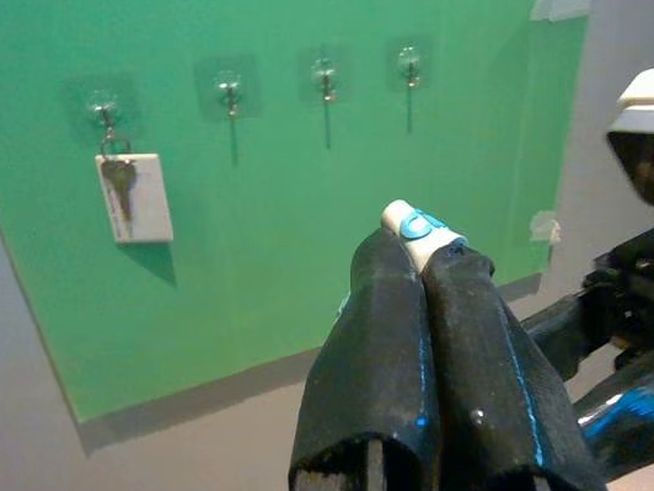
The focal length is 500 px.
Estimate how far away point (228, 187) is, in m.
0.47
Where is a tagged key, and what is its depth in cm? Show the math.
Location: (133, 195)
Edge pixels: (126, 154), (142, 243)
Apparent span = √((142 − 126)² + (243 − 154)²) = 90 px
Real span ≈ 7.9 cm
Depth = focal length × real span / apparent span = 500 × 7.9 / 90 = 43.9 cm
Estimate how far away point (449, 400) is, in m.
0.06
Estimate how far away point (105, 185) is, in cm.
41.1
